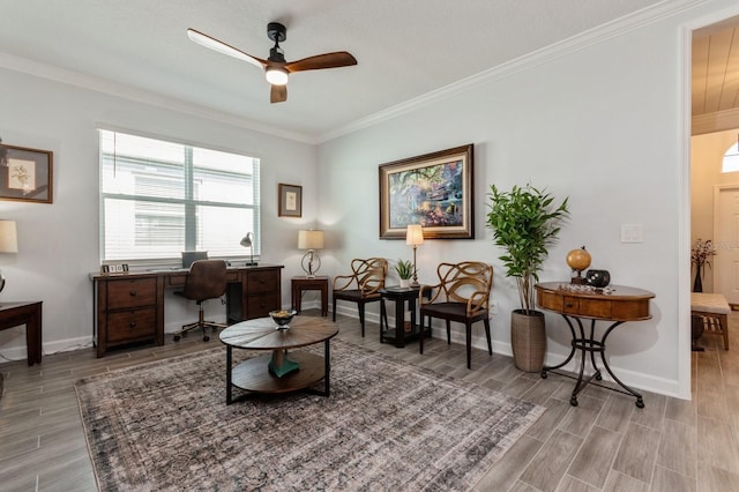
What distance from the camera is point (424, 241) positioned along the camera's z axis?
407 centimetres

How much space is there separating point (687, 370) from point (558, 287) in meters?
1.04

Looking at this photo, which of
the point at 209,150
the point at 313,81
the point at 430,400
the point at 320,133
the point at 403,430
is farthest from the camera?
the point at 320,133

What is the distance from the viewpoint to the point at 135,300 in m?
3.45

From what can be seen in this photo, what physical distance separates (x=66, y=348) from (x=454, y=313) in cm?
399

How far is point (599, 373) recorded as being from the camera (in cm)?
261

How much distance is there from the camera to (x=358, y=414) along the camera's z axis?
7.19 ft

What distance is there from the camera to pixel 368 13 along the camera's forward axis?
2.51 metres

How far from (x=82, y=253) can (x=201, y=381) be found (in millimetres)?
2188

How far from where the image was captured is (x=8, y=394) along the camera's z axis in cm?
245

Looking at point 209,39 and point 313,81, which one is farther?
point 313,81

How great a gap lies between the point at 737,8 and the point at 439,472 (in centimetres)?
350

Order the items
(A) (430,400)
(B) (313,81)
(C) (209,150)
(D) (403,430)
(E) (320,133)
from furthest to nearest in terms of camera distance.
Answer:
(E) (320,133), (C) (209,150), (B) (313,81), (A) (430,400), (D) (403,430)

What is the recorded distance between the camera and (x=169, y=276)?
12.0ft

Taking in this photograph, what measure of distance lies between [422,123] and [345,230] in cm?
198

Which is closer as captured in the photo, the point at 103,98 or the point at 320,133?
the point at 103,98

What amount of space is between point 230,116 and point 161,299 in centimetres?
263

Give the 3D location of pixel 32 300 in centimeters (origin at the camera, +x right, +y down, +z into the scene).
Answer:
(-328, 53, 321)

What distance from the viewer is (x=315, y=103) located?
4.20 metres

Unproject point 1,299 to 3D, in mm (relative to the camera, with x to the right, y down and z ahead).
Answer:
(-3502, 511, 3133)

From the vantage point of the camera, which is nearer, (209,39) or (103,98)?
(209,39)

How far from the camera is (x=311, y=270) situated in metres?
5.41

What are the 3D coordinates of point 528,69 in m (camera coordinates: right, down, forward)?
(1.53, -1.70, 3.17)
